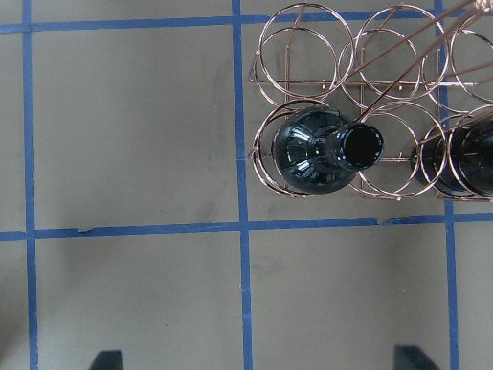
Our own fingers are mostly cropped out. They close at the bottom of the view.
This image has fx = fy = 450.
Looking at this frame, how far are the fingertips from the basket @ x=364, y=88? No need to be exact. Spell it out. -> forty-two centimetres
